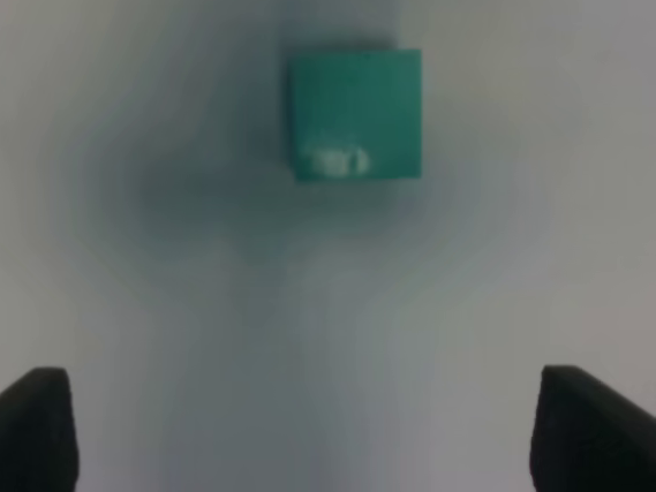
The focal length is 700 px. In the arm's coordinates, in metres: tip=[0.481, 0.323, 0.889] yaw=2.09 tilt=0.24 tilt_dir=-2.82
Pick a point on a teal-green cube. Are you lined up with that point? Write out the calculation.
Teal-green cube: pixel (355, 114)
Going straight down, the gripper lands at: (283, 237)
Offset right in the image ≈ 0.022 m
Offset up in the image ≈ 0.045 m
Image right, in the arm's axes = (cos(yaw), sin(yaw)) = (cos(2.09), sin(2.09)) = (-0.496, 0.868)
Image up, in the arm's axes = (-sin(yaw), cos(yaw)) = (-0.868, -0.496)
Move = offset right × image right + offset up × image up = 0.022 × (-0.496, 0.868) + 0.045 × (-0.868, -0.496) = (-0.050, -0.003) m
Target = tip + move = (0.481, 0.323) + (-0.050, -0.003) = (0.431, 0.320) m
Distance to move = √((-0.050)² + (-0.003)²) = 0.050 m
Lined up (within 0.02 m)? 0.050 ≥ 0.02, so no
